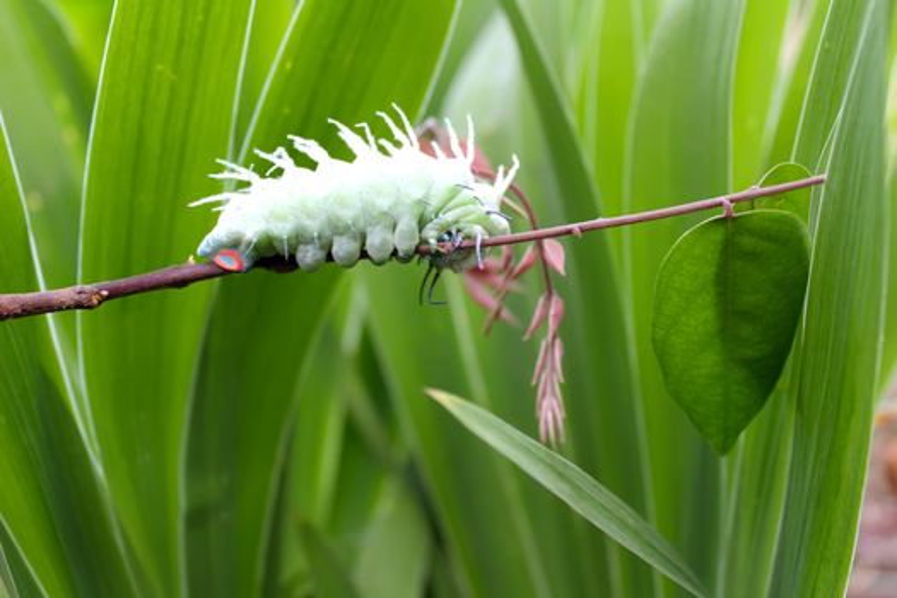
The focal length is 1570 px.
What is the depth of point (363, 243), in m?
0.387
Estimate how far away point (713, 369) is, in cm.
39.5
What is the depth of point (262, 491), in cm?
50.8
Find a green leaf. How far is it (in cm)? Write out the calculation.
Pixel: (730, 316)
Endpoints: (704, 438), (756, 211)
Size in pixels = √((756 - 704)² + (438 - 211)²) = 233 px
Physical size ≈ 5.7 cm
Distance = focal length × physical size / size in pixels = 1570 × 5.7 / 233 = 38.4 cm
